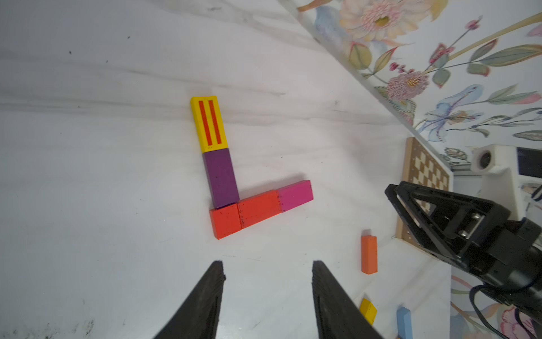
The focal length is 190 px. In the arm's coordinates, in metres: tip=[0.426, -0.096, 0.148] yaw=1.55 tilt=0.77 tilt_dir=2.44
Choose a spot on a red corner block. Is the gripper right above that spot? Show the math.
Red corner block: at (225, 220)
Spot straight below the gripper: (204, 224)
Gap right in the image ≈ 0.019 m
Gap up in the image ≈ 0.004 m
Image right, in the arm's axes = (cos(yaw), sin(yaw)) = (cos(1.55), sin(1.55)) = (0.021, 1.000)
Image up, in the arm's axes = (-sin(yaw), cos(yaw)) = (-1.000, 0.021)
Move = gap right * image right + gap up * image up = 0.019 * (0.021, 1.000) + 0.004 * (-1.000, 0.021) = (-0.004, 0.019) m
New position = tip + move = (0.426, -0.096) + (-0.004, 0.019) = (0.422, -0.077) m
Length of the move = sqrt((-0.004)^2 + 0.019^2) = 0.019 m
Lined up (within 0.02 m)? 0.019 < 0.02, so yes
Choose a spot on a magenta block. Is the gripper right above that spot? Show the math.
Magenta block: at (295, 195)
Spot straight below the gripper: (204, 224)
Gap right in the image ≈ 0.119 m
Gap up in the image ≈ 0.028 m
Image right, in the arm's axes = (cos(yaw), sin(yaw)) = (cos(1.55), sin(1.55)) = (0.021, 1.000)
Image up, in the arm's axes = (-sin(yaw), cos(yaw)) = (-1.000, 0.021)
Move = gap right * image right + gap up * image up = 0.119 * (0.021, 1.000) + 0.028 * (-1.000, 0.021) = (-0.026, 0.120) m
New position = tip + move = (0.426, -0.096) + (-0.026, 0.120) = (0.400, 0.024) m
Length of the move = sqrt((-0.026)^2 + 0.120^2) = 0.123 m
Lined up (within 0.02 m)? 0.123 >= 0.02, so no
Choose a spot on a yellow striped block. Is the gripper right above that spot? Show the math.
Yellow striped block: at (208, 123)
Spot straight below the gripper: (204, 224)
Gap right in the image ≈ -0.002 m
Gap up in the image ≈ 0.105 m
Image right, in the arm's axes = (cos(yaw), sin(yaw)) = (cos(1.55), sin(1.55)) = (0.021, 1.000)
Image up, in the arm's axes = (-sin(yaw), cos(yaw)) = (-1.000, 0.021)
Move = gap right * image right + gap up * image up = -0.002 * (0.021, 1.000) + 0.105 * (-1.000, 0.021) = (-0.105, 0.000) m
New position = tip + move = (0.426, -0.096) + (-0.105, 0.000) = (0.321, -0.096) m
Length of the move = sqrt((-0.105)^2 + 0.000^2) = 0.105 m
Lined up (within 0.02 m)? 0.105 >= 0.02, so no
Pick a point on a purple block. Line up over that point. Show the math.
Purple block: at (220, 177)
Spot straight below the gripper: (204, 224)
Gap right in the image ≈ 0.013 m
Gap up in the image ≈ 0.049 m
Image right, in the arm's axes = (cos(yaw), sin(yaw)) = (cos(1.55), sin(1.55)) = (0.021, 1.000)
Image up, in the arm's axes = (-sin(yaw), cos(yaw)) = (-1.000, 0.021)
Move = gap right * image right + gap up * image up = 0.013 * (0.021, 1.000) + 0.049 * (-1.000, 0.021) = (-0.049, 0.014) m
New position = tip + move = (0.426, -0.096) + (-0.049, 0.014) = (0.377, -0.082) m
Length of the move = sqrt((-0.049)^2 + 0.014^2) = 0.051 m
Lined up before moving (within 0.02 m)? 0.051 >= 0.02, so no
